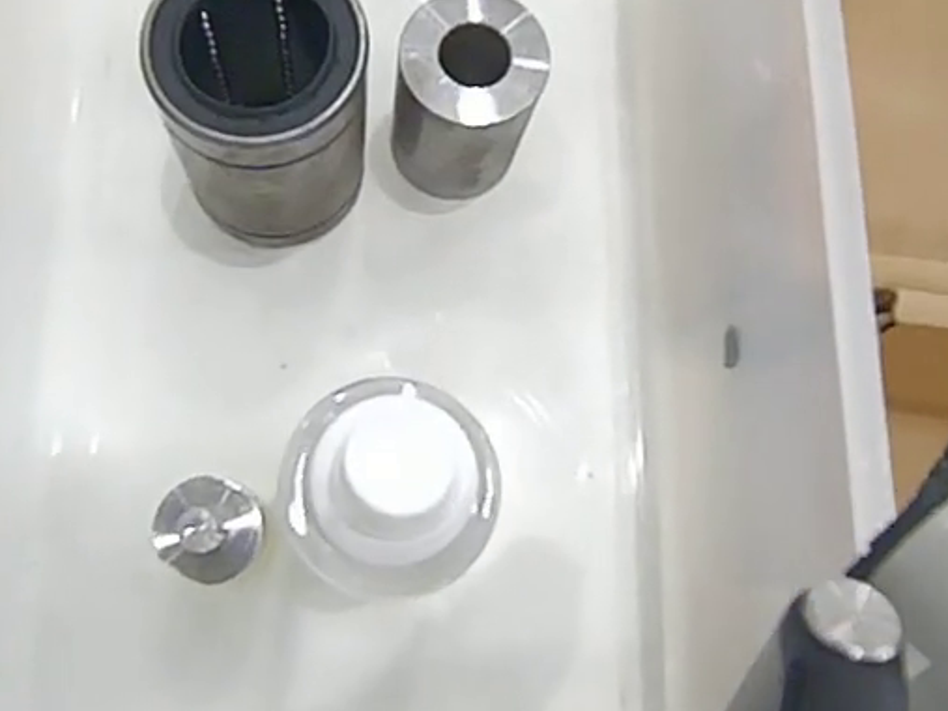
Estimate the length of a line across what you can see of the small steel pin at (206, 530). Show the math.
True span ≈ 2.5 cm
Edge pixels: (180, 571), (237, 486)
Span in pixels = √((237 − 180)² + (571 − 486)²) = 102 px
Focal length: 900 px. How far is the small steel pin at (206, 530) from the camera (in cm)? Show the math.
Depth = focal length × true span ÷ span in pixels = 900 × 2.5 ÷ 102 = 22.1 cm
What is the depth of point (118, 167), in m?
0.267
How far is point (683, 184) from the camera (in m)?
0.254
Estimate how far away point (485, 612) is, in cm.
24.9
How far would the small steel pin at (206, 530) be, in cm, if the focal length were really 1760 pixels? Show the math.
Depth = focal length × true span ÷ span in pixels = 1760 × 2.5 ÷ 102 = 43.1 cm
